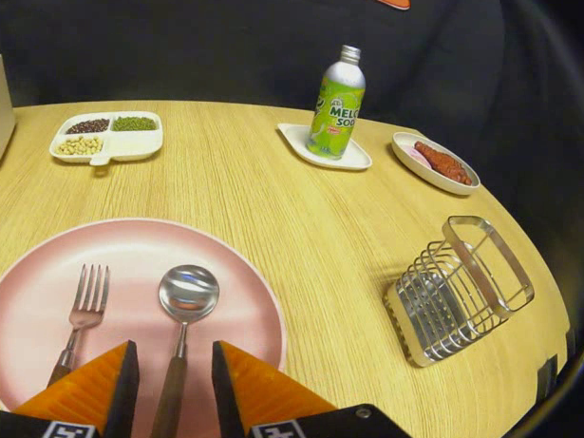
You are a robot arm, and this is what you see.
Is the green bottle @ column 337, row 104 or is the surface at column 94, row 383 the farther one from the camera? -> the green bottle @ column 337, row 104
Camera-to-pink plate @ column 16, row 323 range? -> 14 cm
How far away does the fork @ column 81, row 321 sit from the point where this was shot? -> 17 cm
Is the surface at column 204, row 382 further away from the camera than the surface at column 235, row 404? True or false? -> true
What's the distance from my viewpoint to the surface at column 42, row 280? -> 17 cm
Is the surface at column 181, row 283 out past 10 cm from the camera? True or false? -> true
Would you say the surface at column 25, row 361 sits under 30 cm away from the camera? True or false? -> true
